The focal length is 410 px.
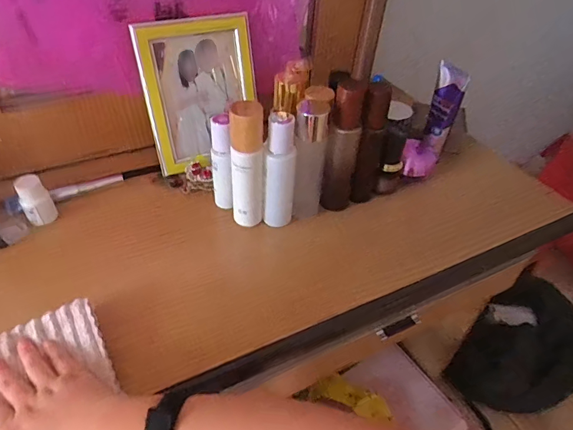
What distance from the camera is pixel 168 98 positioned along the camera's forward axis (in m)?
0.605

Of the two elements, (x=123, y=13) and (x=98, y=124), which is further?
(x=98, y=124)

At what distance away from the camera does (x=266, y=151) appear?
1.690ft

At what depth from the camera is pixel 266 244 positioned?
58.4 cm

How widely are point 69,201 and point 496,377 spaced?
42.53 inches

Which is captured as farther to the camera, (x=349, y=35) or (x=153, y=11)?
(x=349, y=35)

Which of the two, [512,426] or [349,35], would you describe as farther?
[512,426]

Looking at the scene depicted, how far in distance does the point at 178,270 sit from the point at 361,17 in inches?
20.72

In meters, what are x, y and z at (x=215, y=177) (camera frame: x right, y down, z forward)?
(-0.101, -0.053, 0.579)

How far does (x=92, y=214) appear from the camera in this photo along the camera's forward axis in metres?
0.582

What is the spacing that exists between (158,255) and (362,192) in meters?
0.312

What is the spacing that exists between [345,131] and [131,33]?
0.320m

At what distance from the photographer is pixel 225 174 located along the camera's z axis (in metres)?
0.561

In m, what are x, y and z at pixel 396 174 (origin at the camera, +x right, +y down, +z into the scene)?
(0.166, -0.062, 0.635)

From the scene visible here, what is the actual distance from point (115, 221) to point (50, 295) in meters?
0.130

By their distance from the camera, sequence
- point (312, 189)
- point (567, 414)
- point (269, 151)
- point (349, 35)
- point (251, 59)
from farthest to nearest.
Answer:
point (567, 414) → point (349, 35) → point (251, 59) → point (312, 189) → point (269, 151)

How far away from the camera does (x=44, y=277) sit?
54.6 cm

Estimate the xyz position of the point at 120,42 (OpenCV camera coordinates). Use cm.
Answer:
(-22.8, -23.6, 55.4)

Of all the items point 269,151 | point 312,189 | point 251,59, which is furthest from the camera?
point 251,59

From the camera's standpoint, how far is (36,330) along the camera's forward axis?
42.7 centimetres

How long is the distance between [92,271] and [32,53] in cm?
28.4

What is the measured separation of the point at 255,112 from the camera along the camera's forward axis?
475 millimetres

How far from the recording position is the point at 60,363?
1.287ft
